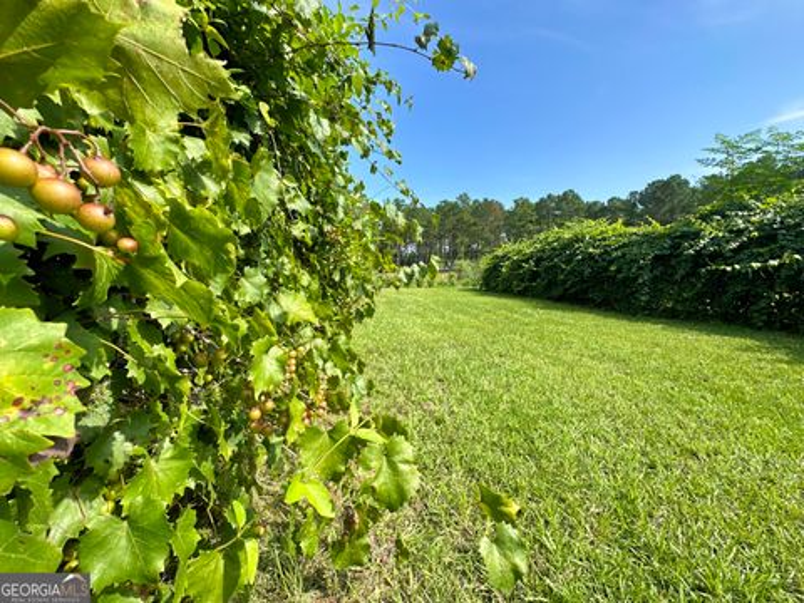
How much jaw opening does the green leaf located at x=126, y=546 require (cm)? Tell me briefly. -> The green leaf located at x=126, y=546: about 7.1 cm.
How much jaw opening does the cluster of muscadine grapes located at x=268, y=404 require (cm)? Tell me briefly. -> The cluster of muscadine grapes located at x=268, y=404: about 10.7 cm.
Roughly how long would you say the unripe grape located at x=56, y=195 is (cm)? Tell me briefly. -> I make the unripe grape located at x=56, y=195 about 2.6 cm.
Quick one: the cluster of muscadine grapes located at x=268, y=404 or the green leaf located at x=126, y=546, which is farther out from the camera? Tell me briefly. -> It would be the cluster of muscadine grapes.
